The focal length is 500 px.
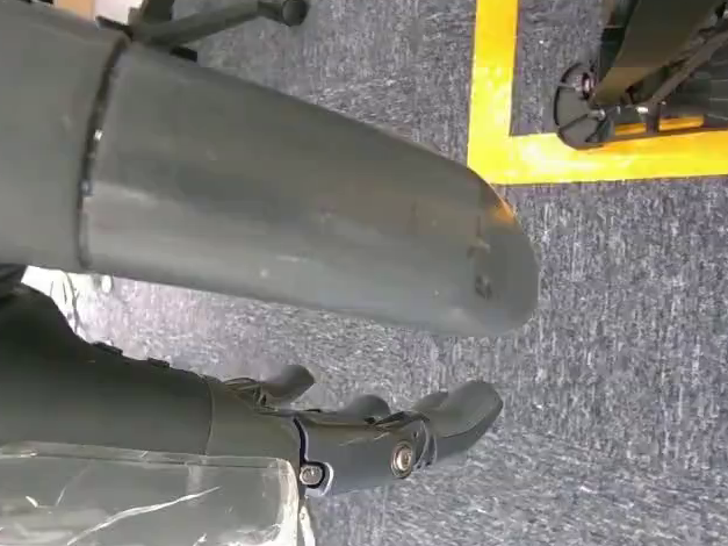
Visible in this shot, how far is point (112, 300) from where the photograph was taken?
4.880ft

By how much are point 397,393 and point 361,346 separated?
99 mm

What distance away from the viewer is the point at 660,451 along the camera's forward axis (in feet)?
1.75

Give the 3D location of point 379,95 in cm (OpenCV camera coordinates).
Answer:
(2.4, -28.3, 80.2)

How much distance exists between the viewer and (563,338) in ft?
1.98

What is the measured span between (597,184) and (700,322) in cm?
18.4

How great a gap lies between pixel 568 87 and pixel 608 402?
36.6cm

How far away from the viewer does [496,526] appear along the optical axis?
661 mm

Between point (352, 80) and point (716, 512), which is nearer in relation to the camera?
point (716, 512)

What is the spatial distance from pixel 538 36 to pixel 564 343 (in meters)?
0.38

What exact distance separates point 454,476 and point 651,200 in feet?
1.45

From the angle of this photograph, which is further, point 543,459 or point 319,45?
point 319,45

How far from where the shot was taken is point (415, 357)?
75.7 cm

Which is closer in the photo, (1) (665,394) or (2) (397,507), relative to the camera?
(1) (665,394)

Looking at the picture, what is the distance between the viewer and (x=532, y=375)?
2.070 feet

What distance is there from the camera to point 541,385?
2.044 ft

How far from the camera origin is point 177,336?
4.051 feet

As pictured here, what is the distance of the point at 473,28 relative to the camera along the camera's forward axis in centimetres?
68.5

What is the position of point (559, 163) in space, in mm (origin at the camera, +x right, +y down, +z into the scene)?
(237, -133, 608)

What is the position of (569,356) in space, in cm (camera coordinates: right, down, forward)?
(24.6, 10.0, 59.9)

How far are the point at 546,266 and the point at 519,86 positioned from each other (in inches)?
9.23
